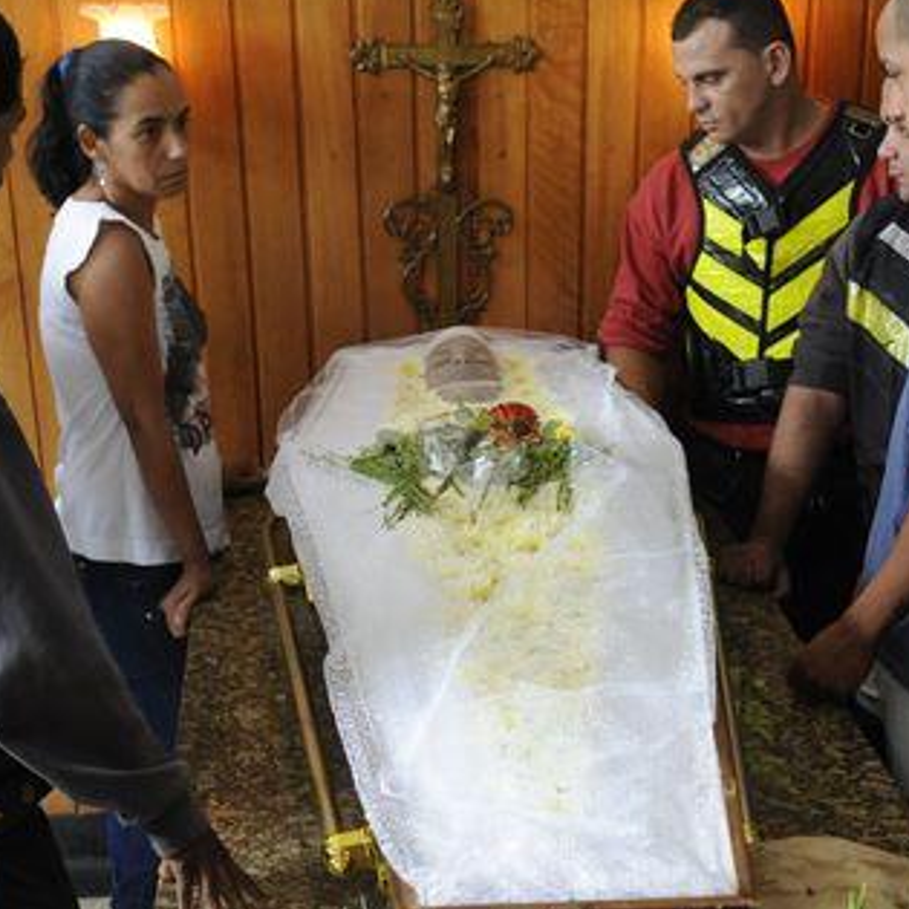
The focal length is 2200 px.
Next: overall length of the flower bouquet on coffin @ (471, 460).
1.1 ft

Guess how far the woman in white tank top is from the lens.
11.1 ft

